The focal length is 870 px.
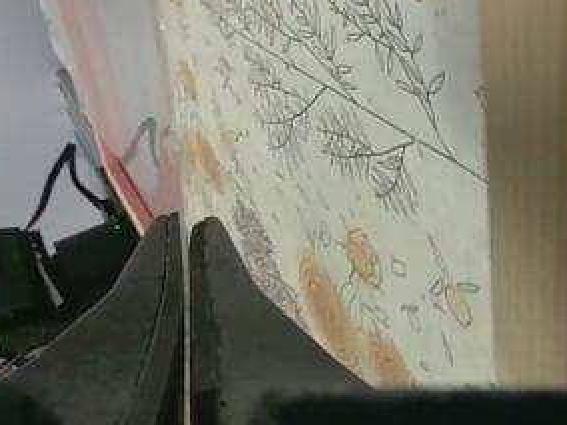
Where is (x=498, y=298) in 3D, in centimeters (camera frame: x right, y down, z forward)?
(2.9, 1.1, 12.3)

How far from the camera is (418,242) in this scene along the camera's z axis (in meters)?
0.201

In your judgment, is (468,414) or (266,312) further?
(266,312)

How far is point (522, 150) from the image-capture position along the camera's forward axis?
0.337 ft

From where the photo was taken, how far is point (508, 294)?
11.9cm

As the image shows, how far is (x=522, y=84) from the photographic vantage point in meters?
0.097

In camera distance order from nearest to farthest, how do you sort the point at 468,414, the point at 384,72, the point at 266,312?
the point at 468,414, the point at 266,312, the point at 384,72

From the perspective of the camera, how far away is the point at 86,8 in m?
0.488

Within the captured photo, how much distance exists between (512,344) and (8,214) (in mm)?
880

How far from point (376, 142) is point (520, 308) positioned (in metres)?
0.086

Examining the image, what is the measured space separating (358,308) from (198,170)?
0.154 metres

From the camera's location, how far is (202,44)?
12.08 inches

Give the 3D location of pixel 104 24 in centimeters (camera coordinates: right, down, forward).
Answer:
(-10.1, -10.6, 47.2)

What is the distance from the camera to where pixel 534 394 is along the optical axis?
0.116ft

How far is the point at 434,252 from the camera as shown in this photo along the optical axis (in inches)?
7.63

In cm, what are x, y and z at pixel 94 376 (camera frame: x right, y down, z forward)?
(-1.7, 1.5, 7.8)

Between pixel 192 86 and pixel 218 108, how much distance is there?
2.9 centimetres

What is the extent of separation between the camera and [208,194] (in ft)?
1.290

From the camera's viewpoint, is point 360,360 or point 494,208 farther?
point 360,360

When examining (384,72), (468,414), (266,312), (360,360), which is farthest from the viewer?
(360,360)

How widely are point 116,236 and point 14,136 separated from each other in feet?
1.056

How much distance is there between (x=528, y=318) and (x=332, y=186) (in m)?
0.124
